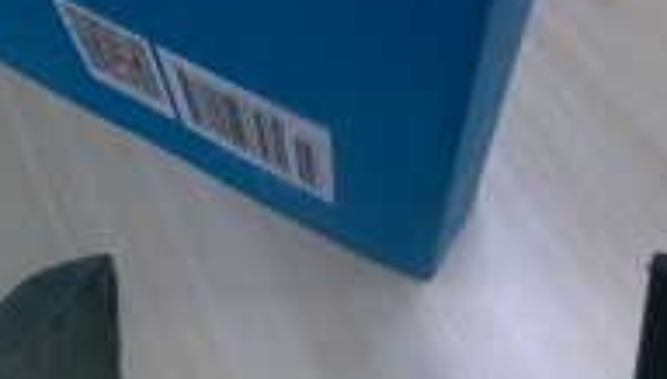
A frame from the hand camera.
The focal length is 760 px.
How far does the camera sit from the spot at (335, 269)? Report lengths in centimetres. I'd say 17.7 cm.
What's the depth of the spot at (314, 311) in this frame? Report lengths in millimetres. 173 mm from the camera.
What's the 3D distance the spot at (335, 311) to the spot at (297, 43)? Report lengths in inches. About 2.8 in apart.
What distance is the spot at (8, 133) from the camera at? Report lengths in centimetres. I'd say 20.2 cm.
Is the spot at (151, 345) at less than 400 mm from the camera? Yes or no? Yes.
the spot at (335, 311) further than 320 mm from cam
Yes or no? No.
